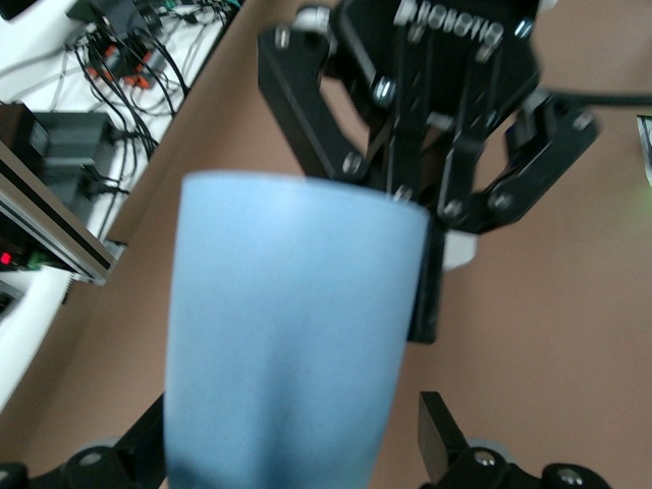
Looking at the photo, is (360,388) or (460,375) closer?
(360,388)

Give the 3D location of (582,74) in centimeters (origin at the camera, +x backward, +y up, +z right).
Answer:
(-91.2, 40.6, 59.0)

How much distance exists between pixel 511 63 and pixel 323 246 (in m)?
0.117

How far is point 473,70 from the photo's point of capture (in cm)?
14.0

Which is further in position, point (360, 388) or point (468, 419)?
point (468, 419)

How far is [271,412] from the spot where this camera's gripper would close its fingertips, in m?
0.081

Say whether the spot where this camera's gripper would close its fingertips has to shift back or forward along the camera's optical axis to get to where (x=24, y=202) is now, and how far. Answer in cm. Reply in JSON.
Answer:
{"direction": "forward", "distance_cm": 27.0}

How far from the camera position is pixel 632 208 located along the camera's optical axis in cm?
73.6

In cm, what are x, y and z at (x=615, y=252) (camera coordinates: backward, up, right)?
(-68.8, -0.6, 50.4)

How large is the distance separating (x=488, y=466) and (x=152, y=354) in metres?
0.556

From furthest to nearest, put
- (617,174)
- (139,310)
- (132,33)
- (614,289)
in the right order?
(132,33), (617,174), (614,289), (139,310)

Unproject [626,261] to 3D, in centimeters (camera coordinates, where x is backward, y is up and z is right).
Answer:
(-68.0, -2.1, 51.6)

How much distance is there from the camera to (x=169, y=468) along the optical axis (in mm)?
104

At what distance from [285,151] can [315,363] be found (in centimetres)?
69.9

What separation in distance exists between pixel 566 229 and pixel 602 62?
1.716 feet

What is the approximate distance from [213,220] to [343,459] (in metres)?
0.064

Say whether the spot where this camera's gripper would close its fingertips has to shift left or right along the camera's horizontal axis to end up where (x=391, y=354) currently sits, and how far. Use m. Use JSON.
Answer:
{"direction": "right", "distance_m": 0.026}

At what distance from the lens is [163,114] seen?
77.4 cm

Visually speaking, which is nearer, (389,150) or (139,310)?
(389,150)

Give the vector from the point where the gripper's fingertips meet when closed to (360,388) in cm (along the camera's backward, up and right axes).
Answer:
(7.3, 3.0, 1.8)

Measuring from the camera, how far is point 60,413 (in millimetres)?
519

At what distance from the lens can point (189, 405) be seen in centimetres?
9.4

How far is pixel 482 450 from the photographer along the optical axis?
0.350 feet

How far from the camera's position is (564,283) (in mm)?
653

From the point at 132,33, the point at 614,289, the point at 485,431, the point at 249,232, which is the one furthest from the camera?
the point at 132,33

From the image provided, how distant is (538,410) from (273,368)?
59.7 centimetres

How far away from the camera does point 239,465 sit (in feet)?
0.297
